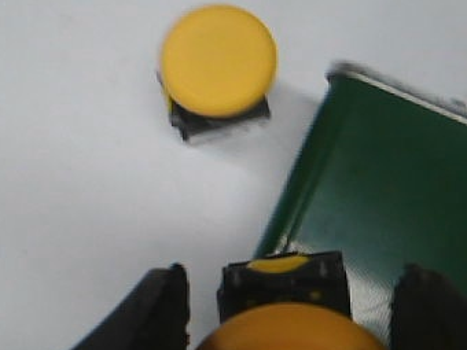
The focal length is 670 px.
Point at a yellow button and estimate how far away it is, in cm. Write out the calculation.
Position in the image: (219, 51)
Opposite edges: (161, 61), (276, 61)
Size in pixels = 276 - 161 = 115 px
Physical size: about 3.7 cm
Depth = focal length * physical size / size in pixels = 670 * 3.7 / 115 = 21.6 cm
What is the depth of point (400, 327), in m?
0.12
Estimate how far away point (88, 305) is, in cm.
27.3
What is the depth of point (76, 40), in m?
0.29
